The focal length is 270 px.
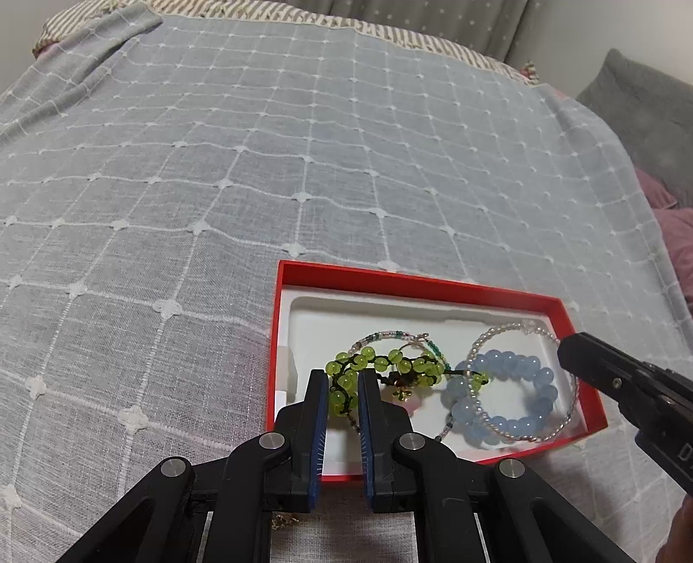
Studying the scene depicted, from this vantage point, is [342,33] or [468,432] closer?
[468,432]

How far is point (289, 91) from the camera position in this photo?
0.430m

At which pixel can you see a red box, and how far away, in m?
(412, 282), 0.150 m

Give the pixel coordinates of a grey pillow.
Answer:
(641,121)

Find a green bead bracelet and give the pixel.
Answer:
(390, 362)

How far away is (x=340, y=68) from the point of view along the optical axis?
0.481 m

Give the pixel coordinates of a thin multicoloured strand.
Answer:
(390,336)

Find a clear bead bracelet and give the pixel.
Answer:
[507,328]

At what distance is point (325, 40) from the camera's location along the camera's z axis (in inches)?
19.70

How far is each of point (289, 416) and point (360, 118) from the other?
0.442 meters

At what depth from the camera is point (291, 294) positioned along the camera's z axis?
5.56 inches

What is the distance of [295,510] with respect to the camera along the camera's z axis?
6.3 cm

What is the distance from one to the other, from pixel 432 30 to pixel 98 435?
292.6 cm

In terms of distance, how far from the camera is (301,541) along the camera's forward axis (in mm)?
106

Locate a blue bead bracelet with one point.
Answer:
[503, 364]

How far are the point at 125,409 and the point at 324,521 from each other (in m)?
0.110

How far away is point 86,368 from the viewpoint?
0.122 metres

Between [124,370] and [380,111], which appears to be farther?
[380,111]

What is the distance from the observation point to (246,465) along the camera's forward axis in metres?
0.065

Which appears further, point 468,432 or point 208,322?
point 208,322

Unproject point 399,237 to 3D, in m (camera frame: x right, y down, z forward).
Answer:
(0.048, -0.047, 0.272)

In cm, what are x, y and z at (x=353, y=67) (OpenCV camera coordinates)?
(1.4, -42.3, 48.8)

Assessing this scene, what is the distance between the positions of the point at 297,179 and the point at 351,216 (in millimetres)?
66
